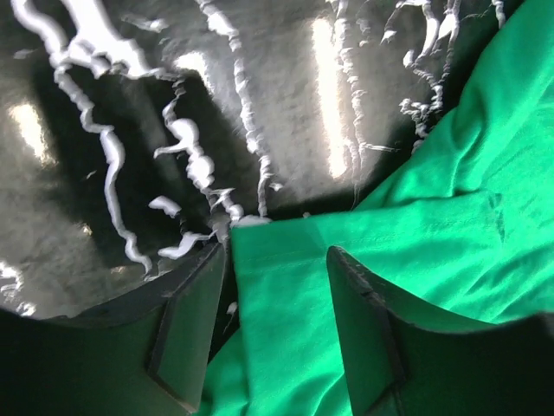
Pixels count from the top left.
how far ahead of the gripper tips is the green cloth at 456,229 along its axis
[mm] Just the number.
27
How far to the left or right of where the gripper is pointing is the green cloth at 456,229? [mm]
97 right
